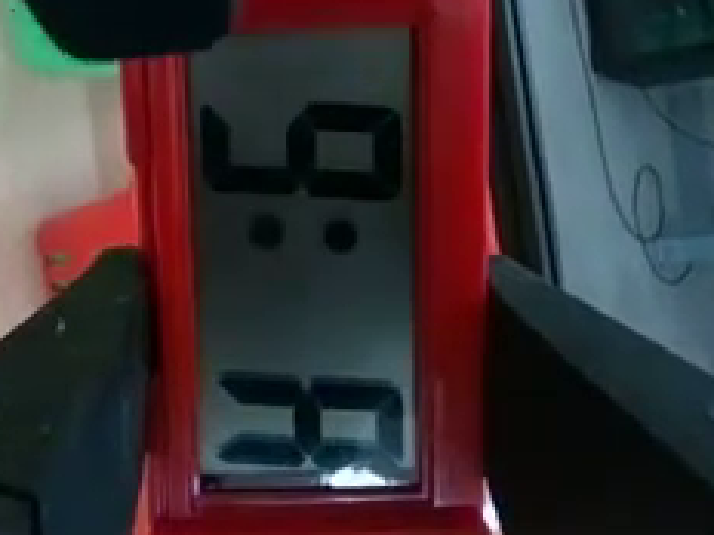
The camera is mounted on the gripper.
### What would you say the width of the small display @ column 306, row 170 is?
2.0 cm

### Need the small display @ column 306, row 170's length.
4.4 cm

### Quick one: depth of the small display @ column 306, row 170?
9.4 cm

